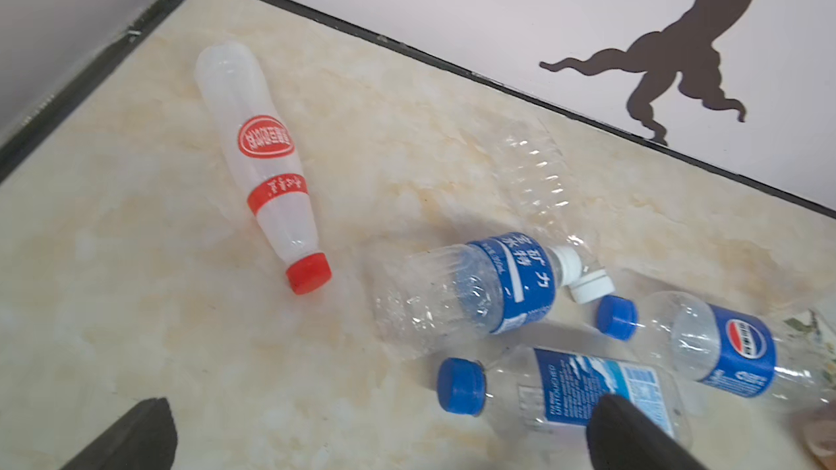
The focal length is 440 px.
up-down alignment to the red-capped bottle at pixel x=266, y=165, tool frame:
Down: 5.4 cm.
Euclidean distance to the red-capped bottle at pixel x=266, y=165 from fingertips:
25.2 cm.
